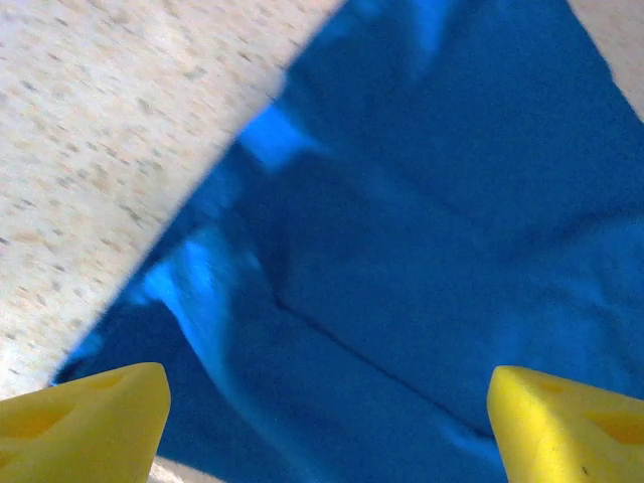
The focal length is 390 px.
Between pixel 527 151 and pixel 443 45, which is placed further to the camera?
pixel 527 151

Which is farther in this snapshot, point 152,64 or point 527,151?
point 527,151

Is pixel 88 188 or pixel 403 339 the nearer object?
pixel 88 188

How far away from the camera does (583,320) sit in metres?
0.307

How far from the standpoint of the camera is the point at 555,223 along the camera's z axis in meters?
0.281

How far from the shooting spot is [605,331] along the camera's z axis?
1.054 feet

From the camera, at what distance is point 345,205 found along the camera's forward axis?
20.2 cm

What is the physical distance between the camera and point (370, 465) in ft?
0.743

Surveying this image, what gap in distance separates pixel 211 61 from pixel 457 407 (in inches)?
9.70

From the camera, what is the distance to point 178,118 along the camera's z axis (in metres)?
0.165

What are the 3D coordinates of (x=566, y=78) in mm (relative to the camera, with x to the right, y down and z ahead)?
(169, -112, 268)

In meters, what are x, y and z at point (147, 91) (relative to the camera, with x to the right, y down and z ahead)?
(-0.072, -0.061, 0.159)

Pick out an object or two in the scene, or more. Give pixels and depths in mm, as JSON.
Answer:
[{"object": "blue cloth", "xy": [403, 251], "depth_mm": 222}]

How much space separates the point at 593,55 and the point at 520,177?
112 millimetres

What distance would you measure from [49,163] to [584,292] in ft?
1.159

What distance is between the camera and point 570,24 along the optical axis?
26.3 centimetres

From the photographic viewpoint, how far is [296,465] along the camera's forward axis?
205 mm

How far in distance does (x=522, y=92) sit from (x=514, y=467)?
24.0 cm
